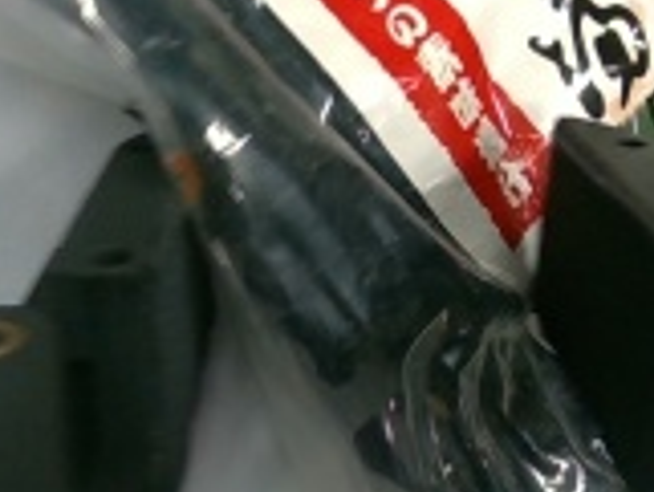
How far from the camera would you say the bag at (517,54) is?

103mm, roughly.

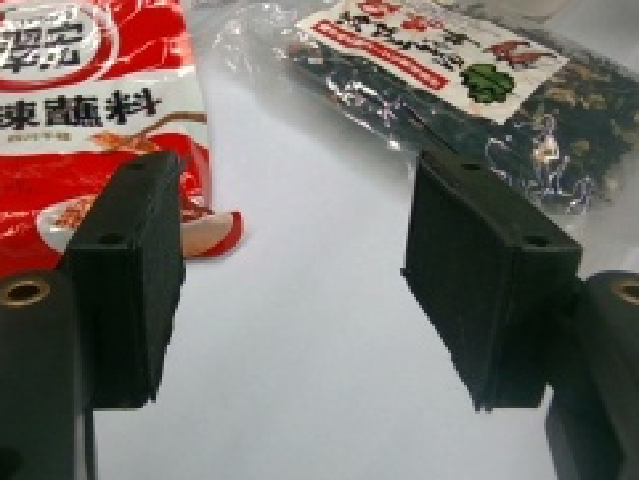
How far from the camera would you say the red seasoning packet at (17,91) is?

263mm, roughly.

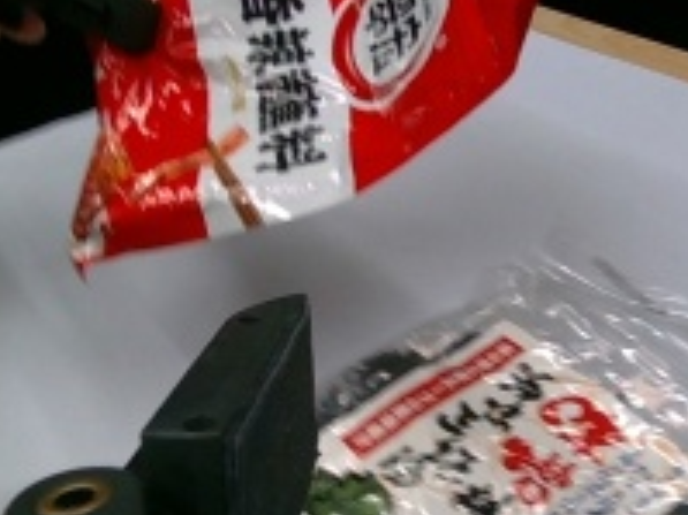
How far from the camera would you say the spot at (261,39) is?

316mm, roughly.

